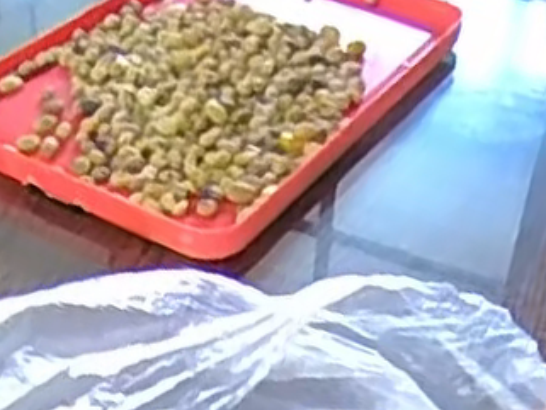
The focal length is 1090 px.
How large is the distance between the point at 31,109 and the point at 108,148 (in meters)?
0.042

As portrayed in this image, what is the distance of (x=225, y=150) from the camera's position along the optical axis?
389mm

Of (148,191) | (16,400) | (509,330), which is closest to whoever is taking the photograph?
(16,400)

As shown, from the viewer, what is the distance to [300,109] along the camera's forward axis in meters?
0.416

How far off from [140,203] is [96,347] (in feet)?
0.584

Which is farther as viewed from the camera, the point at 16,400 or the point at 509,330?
the point at 509,330

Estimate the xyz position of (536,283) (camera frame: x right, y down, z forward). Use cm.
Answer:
(8.5, 2.5, 35.6)

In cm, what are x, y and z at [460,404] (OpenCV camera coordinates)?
(4.3, 4.6, 25.6)

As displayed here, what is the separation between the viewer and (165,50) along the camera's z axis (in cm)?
44.4

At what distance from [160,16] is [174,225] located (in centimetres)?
15.2

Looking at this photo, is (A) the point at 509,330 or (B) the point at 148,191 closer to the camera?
(A) the point at 509,330

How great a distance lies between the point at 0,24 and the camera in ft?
8.185

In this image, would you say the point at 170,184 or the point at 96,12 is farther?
the point at 96,12

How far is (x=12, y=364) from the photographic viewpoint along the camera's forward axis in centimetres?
17.8

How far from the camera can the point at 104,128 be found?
39.9cm

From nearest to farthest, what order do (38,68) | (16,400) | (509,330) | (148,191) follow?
(16,400)
(509,330)
(148,191)
(38,68)

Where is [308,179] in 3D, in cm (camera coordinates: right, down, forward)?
(1.3, -0.9, 38.7)

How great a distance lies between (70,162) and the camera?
384 millimetres

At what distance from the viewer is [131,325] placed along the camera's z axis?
7.97 inches

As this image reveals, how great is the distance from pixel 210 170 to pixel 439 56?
13.9 cm

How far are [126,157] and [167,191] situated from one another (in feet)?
0.082

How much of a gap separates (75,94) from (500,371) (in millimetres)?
221

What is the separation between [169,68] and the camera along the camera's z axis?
43.1cm
